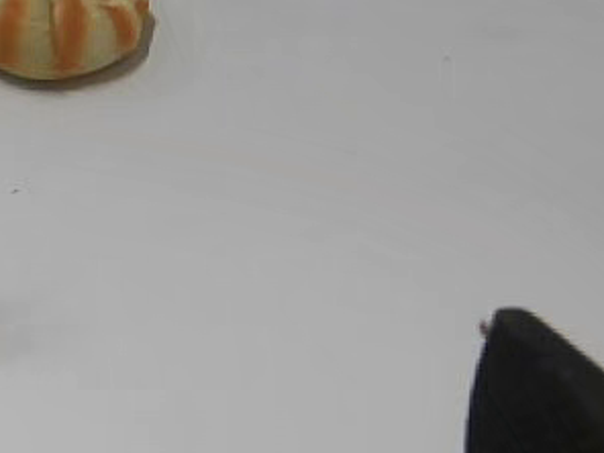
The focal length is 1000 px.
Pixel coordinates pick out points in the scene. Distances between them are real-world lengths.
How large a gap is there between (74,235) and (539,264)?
0.563ft

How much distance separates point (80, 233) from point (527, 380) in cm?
28.4

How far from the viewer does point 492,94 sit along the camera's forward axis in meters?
0.424

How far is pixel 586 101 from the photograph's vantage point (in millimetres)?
425

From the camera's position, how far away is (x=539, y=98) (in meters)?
0.424

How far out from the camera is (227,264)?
0.364 meters

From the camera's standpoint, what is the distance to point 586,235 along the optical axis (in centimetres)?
38.3

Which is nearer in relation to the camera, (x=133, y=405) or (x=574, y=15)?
(x=133, y=405)

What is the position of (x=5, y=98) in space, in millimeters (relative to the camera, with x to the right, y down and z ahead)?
(-124, -53, 410)

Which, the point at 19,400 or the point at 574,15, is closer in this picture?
the point at 19,400

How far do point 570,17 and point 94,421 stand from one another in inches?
10.93

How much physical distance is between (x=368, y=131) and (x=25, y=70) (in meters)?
0.145

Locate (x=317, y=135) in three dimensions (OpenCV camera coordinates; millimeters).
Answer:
(6, -37, 404)

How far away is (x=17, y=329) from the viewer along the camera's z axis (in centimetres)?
34.7

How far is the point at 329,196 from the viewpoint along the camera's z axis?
15.17 inches

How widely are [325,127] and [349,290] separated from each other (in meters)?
0.078

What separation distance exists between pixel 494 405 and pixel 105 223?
10.79 inches

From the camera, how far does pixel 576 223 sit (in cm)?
38.5

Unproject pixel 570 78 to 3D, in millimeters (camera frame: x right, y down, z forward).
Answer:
(113, -63, 433)

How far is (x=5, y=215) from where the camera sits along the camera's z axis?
1.221ft
